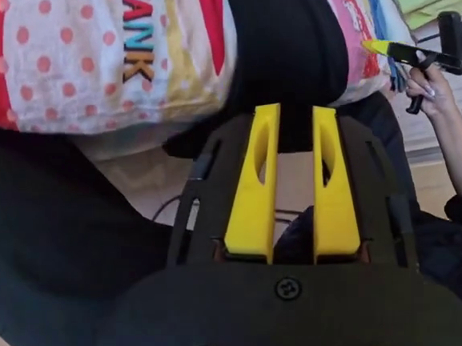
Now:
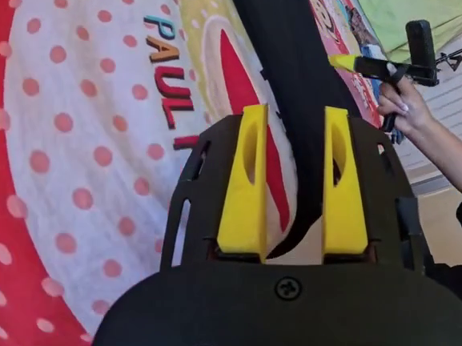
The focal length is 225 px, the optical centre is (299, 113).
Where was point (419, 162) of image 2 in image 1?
[426, 134]
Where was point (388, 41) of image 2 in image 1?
[407, 1]
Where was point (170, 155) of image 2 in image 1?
out of view
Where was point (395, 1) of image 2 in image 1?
out of view
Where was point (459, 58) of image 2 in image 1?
out of view
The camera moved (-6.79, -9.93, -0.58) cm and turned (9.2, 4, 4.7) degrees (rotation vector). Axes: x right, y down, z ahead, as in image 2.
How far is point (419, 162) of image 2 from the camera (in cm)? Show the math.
Match in image 1: (426, 134)
Lens distortion: too large to triangulate
Depth ≈ 235.5 cm
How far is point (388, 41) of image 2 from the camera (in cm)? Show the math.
Match in image 1: (407, 1)
Lens distortion: too large to triangulate
Depth ≈ 193.6 cm
